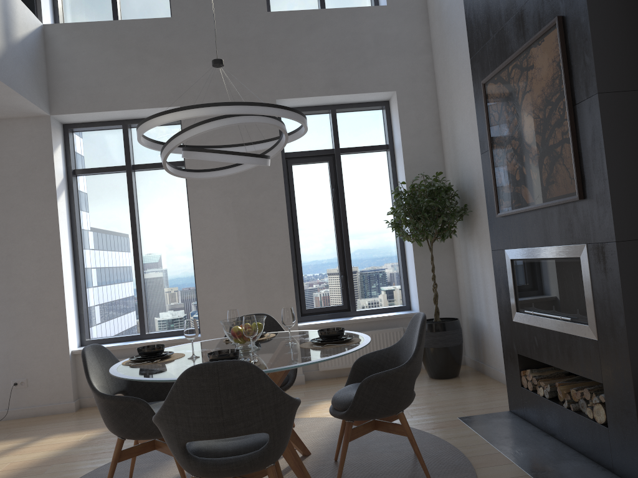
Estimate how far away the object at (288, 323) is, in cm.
330.6
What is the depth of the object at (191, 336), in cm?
316.1
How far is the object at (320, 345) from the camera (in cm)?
321.2
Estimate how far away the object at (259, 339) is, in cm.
380.6
